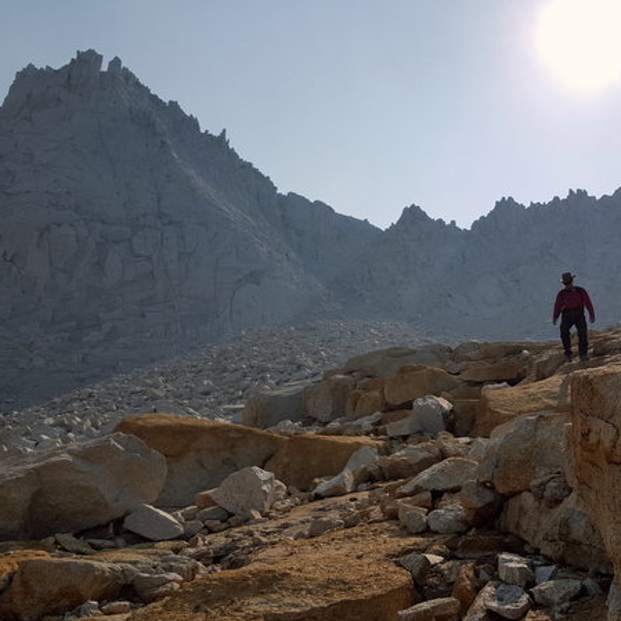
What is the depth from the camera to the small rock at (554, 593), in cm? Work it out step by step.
Edge pixels: (532, 597), (583, 586)
Physical size parallel to the image plane: about 26.1 cm
Size in pixels = sqrt((583 - 532)^2 + (597 - 586)^2) = 52 px
Focal length: about 650 px
Distance from the camera = focal length * physical size / size in pixels = 650 * 26.1 / 52 = 326.2 cm
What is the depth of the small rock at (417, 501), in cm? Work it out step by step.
Edge pixels: (397, 499), (432, 505)
Physical size parallel to the image plane: about 27.1 cm
Size in pixels = sqrt((432 - 397)^2 + (505 - 499)^2) = 36 px
Distance from the camera = focal length * physical size / size in pixels = 650 * 27.1 / 36 = 489.3 cm
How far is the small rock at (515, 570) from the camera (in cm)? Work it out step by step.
Edge pixels: (496, 571), (534, 571)
Physical size parallel to the image plane: about 19.9 cm
Size in pixels = 534 - 496 = 38 px
Distance from the camera = focal length * physical size / size in pixels = 650 * 19.9 / 38 = 340.4 cm
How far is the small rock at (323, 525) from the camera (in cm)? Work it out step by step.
Edge pixels: (306, 532), (343, 520)
Physical size parallel to the image plane: about 31.5 cm
Size in pixels = sqrt((343 - 306)^2 + (532 - 520)^2) = 39 px
Distance from the camera = focal length * physical size / size in pixels = 650 * 31.5 / 39 = 525.0 cm
